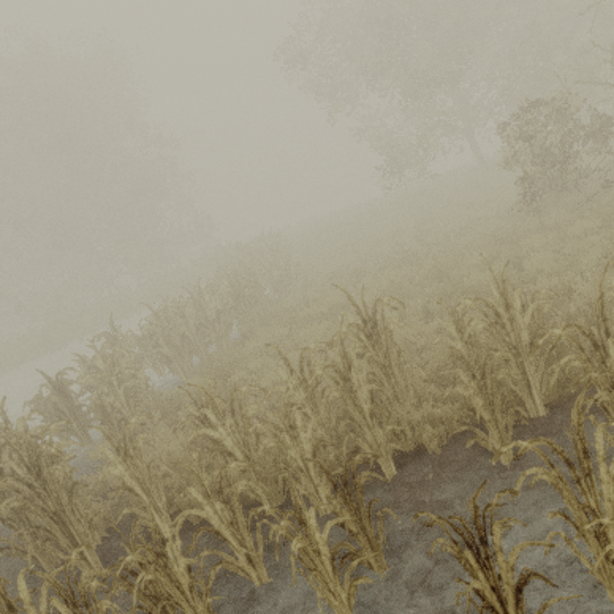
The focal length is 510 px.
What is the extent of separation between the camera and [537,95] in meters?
20.5

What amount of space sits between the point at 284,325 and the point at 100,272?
24.7 meters

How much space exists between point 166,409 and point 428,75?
1702 cm

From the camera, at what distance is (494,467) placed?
5102 mm

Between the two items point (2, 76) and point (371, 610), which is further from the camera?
point (2, 76)

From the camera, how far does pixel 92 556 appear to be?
6502mm

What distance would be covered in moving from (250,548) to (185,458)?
264 cm

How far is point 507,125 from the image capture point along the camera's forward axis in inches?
506

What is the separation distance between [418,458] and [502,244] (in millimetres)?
6426

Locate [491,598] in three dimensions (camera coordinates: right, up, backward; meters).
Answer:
(1.13, -1.76, -3.08)

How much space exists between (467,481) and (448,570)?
103 centimetres

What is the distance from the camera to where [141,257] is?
31.9 metres

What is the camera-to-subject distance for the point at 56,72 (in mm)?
32979

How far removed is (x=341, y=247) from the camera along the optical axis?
19.1m

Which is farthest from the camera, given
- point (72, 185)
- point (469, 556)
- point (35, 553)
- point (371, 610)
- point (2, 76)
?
point (2, 76)

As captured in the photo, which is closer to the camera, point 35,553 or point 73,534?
point 73,534

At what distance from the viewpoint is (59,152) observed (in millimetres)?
28370

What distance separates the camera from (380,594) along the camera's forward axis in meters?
4.38

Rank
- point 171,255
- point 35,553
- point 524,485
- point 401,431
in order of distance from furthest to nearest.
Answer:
point 171,255, point 35,553, point 401,431, point 524,485

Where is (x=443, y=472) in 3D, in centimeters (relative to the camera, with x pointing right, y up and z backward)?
(148, -175, -539)

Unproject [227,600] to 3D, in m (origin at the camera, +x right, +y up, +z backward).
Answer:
(-0.73, -2.79, -5.15)

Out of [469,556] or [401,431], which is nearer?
[469,556]
